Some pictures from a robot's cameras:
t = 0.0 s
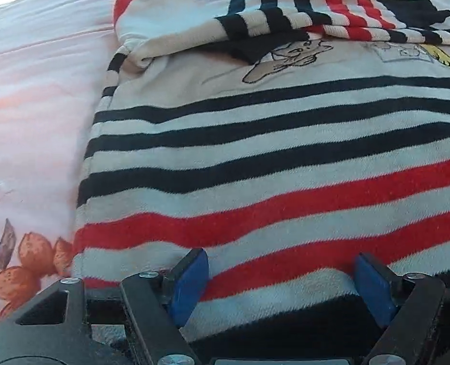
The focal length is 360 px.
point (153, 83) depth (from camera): 0.240 metres
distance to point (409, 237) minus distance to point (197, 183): -0.036 metres
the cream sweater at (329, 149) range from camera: 0.188 metres
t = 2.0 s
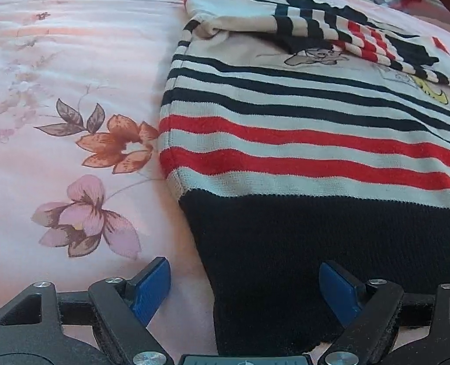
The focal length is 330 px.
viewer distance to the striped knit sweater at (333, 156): 0.208 metres
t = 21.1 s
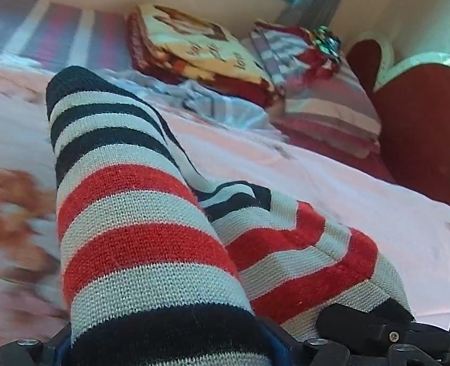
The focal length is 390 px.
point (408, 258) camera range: 0.496 metres
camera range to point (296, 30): 1.615 metres
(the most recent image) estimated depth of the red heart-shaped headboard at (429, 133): 1.464 metres
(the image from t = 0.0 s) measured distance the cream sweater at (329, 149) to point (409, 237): 0.066 metres
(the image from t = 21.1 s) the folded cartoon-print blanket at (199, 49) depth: 1.277 metres
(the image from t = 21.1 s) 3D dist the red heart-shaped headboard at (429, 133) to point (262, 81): 0.742 metres
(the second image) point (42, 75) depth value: 0.245 metres
